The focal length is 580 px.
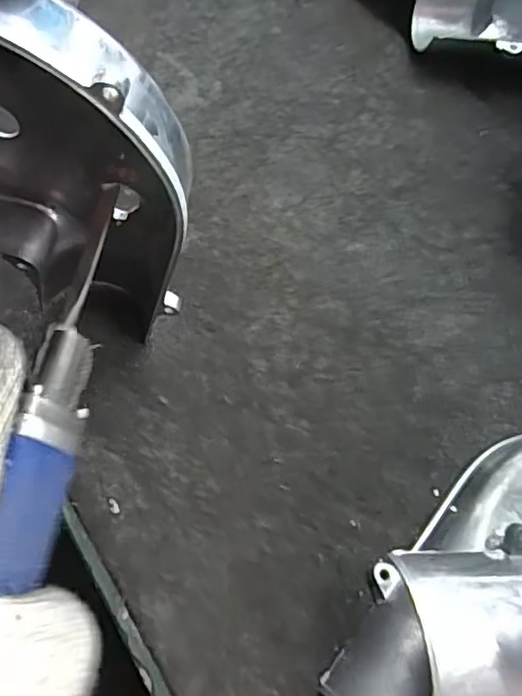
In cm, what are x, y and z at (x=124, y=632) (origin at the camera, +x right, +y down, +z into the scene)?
(-6.2, 12.0, 27.1)

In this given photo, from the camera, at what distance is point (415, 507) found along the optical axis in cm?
30.8

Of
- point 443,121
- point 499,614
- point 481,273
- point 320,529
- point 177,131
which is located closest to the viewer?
point 177,131

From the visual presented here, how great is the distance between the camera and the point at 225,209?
35.1cm

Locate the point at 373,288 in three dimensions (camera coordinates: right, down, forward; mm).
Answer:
(63, -37, 346)

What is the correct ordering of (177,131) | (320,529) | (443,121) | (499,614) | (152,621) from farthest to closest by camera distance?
(443,121) → (320,529) → (152,621) → (499,614) → (177,131)

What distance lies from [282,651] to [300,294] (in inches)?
6.65

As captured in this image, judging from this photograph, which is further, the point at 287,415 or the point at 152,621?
the point at 287,415

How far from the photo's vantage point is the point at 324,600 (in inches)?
11.24

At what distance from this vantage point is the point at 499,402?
337mm

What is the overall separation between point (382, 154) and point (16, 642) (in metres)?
0.343

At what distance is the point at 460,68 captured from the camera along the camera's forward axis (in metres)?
0.428

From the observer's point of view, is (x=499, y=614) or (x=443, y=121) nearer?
(x=499, y=614)

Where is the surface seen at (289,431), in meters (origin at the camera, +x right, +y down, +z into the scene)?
(0.012, 0.039, 0.310)

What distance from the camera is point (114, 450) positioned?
11.37 inches

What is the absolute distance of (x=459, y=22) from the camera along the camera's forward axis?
0.425 metres

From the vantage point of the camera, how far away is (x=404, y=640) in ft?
0.875

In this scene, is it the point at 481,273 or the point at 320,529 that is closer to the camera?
the point at 320,529

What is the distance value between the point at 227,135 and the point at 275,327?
0.462ft

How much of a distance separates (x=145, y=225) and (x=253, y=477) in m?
0.133

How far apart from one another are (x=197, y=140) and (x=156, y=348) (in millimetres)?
149

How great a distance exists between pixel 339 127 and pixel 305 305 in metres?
0.141

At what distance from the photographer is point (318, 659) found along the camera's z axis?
10.96 inches
